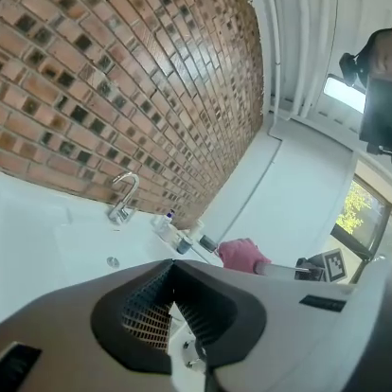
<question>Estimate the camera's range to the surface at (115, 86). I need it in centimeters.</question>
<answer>36.0</answer>
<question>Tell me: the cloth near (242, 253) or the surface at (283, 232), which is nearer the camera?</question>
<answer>cloth near (242, 253)</answer>
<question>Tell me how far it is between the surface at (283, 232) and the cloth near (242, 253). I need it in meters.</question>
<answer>1.746</answer>
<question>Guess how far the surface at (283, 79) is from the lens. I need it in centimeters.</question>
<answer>146.8</answer>
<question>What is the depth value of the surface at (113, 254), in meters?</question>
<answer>0.499</answer>
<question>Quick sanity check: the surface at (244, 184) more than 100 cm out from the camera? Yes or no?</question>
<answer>yes</answer>
